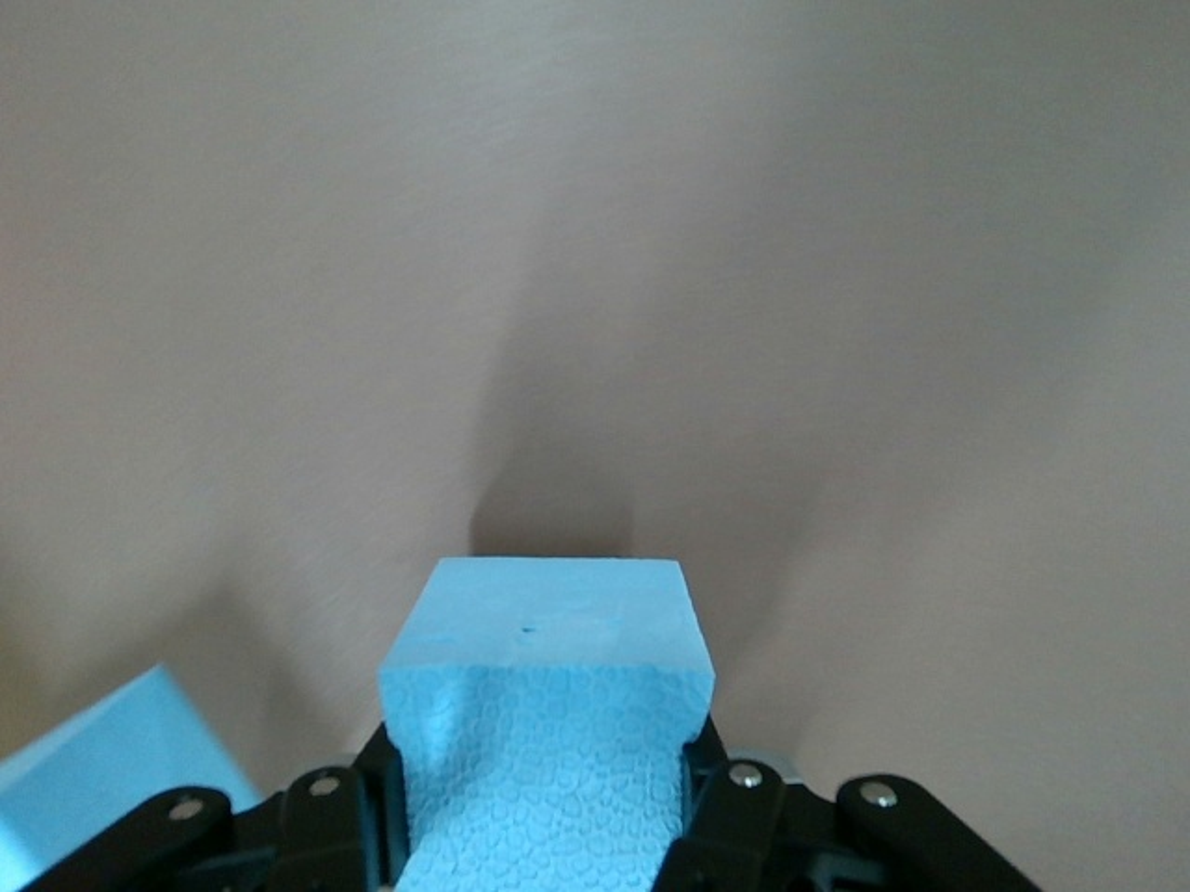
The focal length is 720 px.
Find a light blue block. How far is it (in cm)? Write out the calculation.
Location: (547, 682)
Edge pixels: (387, 724), (701, 724)
Size in pixels = 701 − 387 = 314 px
Real size ≈ 5.6 cm
Distance from the camera = focal length × real size / size in pixels = 720 × 5.6 / 314 = 12.8 cm
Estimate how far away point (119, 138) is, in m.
0.173
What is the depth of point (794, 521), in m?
0.190
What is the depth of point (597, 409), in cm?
18.5
